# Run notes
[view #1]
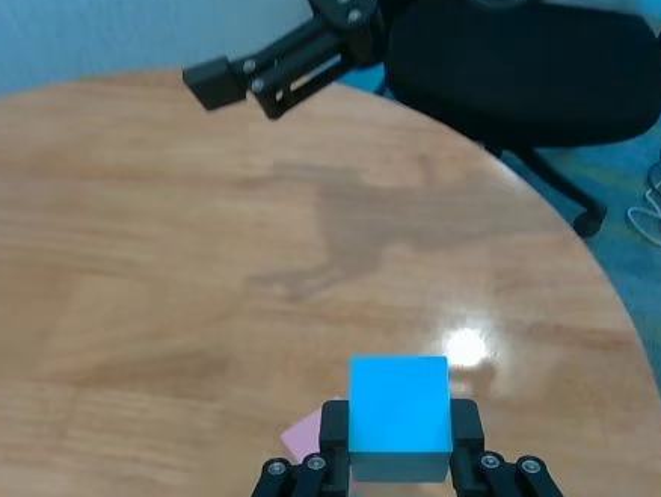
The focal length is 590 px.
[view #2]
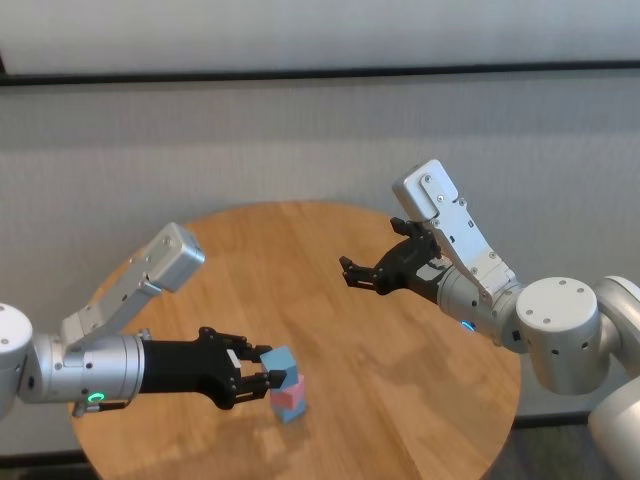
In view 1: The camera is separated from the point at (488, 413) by 31 centimetres.
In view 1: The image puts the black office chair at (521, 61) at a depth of 110 centimetres.
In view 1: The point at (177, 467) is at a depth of 29 centimetres.
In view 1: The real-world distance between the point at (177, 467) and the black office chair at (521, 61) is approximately 103 centimetres.
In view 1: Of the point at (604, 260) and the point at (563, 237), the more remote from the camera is the point at (604, 260).
